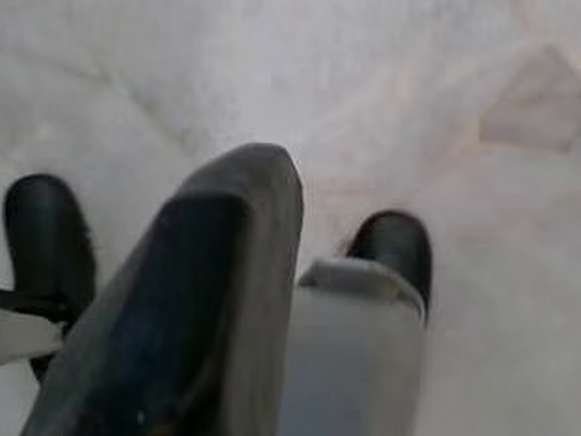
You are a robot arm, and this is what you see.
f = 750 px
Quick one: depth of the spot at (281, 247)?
86 mm or so.
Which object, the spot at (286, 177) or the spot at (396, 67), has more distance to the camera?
The spot at (396, 67) is deeper.
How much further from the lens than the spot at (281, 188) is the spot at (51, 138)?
601 mm behind.
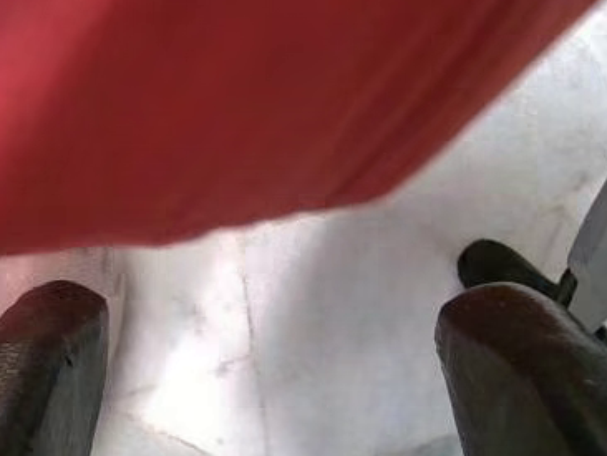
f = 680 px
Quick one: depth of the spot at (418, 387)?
697 mm or so.
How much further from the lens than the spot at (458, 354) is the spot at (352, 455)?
586 mm behind.
